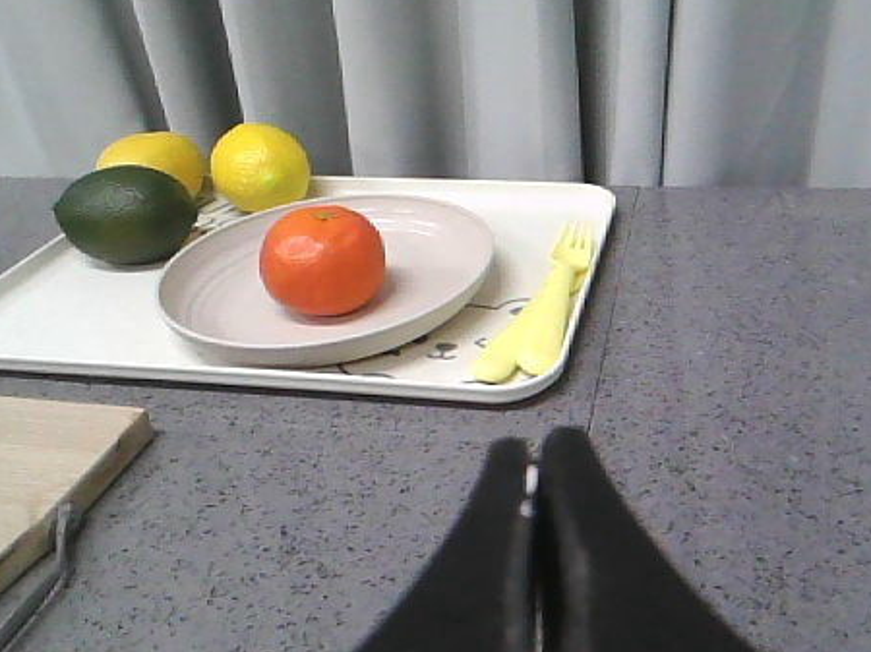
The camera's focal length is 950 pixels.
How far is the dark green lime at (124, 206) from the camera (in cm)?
61.4
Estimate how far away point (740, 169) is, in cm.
72.1
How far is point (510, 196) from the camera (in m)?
0.699
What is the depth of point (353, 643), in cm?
34.5
